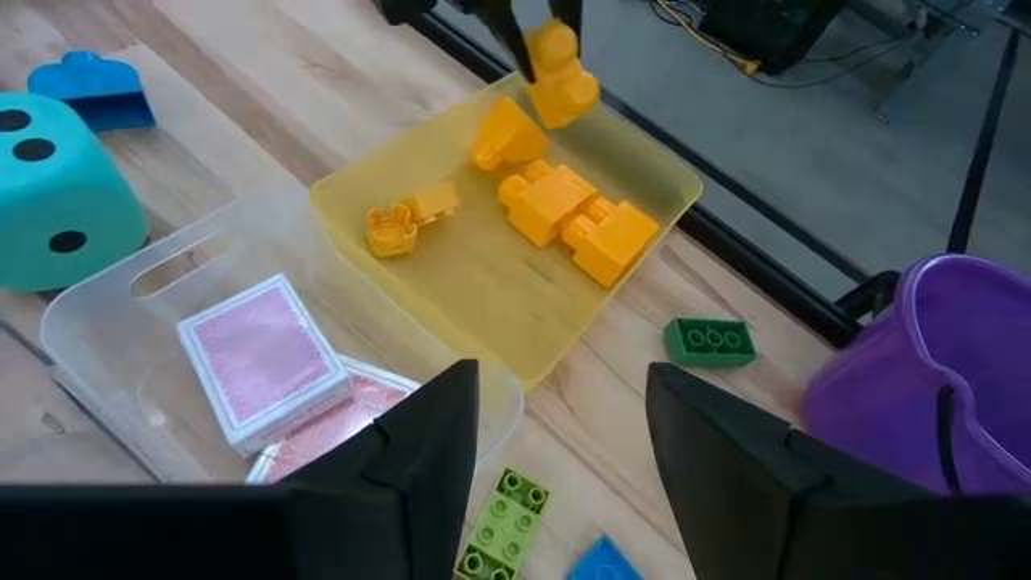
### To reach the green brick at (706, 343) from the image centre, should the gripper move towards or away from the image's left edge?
away from

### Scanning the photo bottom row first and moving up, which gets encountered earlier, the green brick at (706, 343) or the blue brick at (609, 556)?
the blue brick

